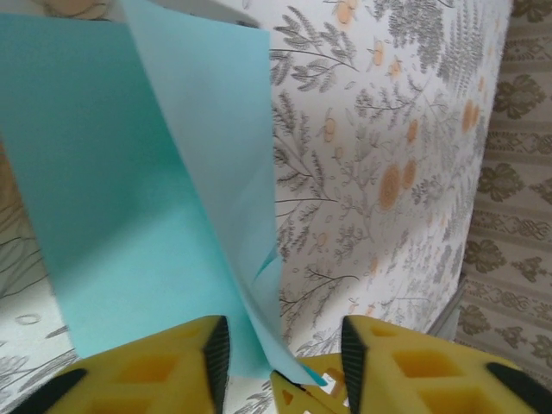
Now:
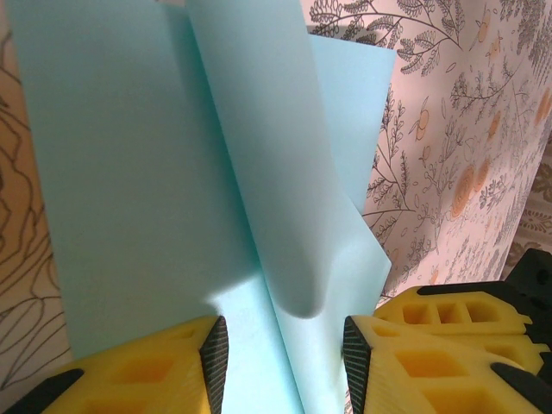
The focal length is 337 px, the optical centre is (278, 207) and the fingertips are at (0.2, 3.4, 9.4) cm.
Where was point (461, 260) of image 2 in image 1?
[404, 251]
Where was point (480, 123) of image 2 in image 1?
[395, 129]
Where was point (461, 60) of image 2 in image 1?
[360, 79]
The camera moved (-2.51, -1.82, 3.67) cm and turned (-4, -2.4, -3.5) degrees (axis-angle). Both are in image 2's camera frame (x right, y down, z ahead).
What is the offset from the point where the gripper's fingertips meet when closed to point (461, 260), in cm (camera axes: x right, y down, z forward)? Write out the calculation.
Match in image 1: (404, 251)
Lens distortion: small
Without the rotation = (404, 251) rotated by (4, 2.4, 3.5) degrees = (417, 236)
Shift in x = 417 - 461 = -44 px
Pixels from centre = 417 - 278 = 139 px
Depth = (focal length * move right - pixels from centre * move ahead) / shift = (337 * (-2.51) - 139 * 3.67) / (-44) = (-845.87 - 510.13) / (-44) = -1356 / (-44) = 30.8 cm
Right of the camera = (x - centre x) * depth / focal length = (461 - 278) * 30.8 / 337 = 16.7 cm
Down from the camera = (y - centre y) * depth / focal length = (260 - 207) * 30.8 / 337 = 4.8 cm
From the fingertips = (right, down, depth) - fingertips = (16.7, 4.8, 30.8) - (0.2, 3.4, 9.4) = (16.5, 1.4, 21.4) cm
Would closing now pinch that exact spot? no
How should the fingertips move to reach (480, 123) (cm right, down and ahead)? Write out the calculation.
Match in image 1: (395, 129)
Lens distortion: small
Without the rotation = (395, 129) rotated by (4, 2.4, 3.5) degrees = (419, 110)
Shift in x = 419 - 480 = -61 px
Pixels from centre = 419 - 278 = 141 px
Depth = (focal length * move right - pixels from centre * move ahead) / shift = (337 * (-2.51) - 141 * 3.67) / (-61) = (-845.87 - 517.47) / (-61) = -1363.34 / (-61) = 22.3 cm
Right of the camera = (x - centre x) * depth / focal length = (480 - 278) * 22.3 / 337 = 13.4 cm
Down from the camera = (y - centre y) * depth / focal length = (123 - 207) * 22.3 / 337 = -5.6 cm
From the fingertips = (right, down, depth) - fingertips = (13.4, -5.6, 22.3) - (0.2, 3.4, 9.4) = (13.2, -9.0, 12.9) cm
Would closing now pinch that exact spot? no
